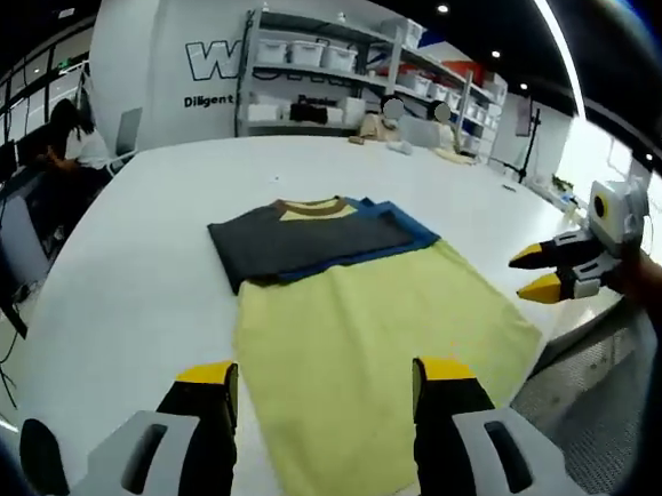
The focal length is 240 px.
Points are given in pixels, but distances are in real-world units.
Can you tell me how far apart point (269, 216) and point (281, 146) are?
563 millimetres

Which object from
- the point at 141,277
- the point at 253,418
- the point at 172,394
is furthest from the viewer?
the point at 141,277

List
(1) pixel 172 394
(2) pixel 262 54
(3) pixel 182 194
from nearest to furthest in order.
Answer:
(1) pixel 172 394, (3) pixel 182 194, (2) pixel 262 54

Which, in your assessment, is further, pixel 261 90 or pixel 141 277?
pixel 261 90

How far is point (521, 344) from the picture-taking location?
22.9cm

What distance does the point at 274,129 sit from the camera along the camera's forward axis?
2254 mm

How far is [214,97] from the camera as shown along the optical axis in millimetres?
1973

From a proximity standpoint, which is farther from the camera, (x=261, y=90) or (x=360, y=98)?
(x=360, y=98)

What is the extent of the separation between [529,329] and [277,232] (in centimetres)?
40.5

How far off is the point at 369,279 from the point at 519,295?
0.182 m

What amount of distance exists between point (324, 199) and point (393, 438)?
1.379 ft

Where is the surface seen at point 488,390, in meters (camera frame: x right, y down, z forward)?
(0.164, 0.145, 0.179)

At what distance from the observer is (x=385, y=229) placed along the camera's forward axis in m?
0.403

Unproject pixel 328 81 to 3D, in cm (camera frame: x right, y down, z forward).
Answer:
(-2.1, -203.8, 247.7)

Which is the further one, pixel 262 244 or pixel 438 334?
pixel 262 244

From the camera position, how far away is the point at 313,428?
0.147 metres

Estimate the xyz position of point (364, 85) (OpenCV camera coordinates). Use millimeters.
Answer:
(431, -2100, 2606)

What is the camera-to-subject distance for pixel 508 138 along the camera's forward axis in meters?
3.779

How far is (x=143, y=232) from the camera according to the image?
30.9cm

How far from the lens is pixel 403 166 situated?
85.5 centimetres

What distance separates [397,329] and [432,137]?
1721mm

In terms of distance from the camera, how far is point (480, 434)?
0.045 metres

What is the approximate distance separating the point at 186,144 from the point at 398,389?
107.7cm
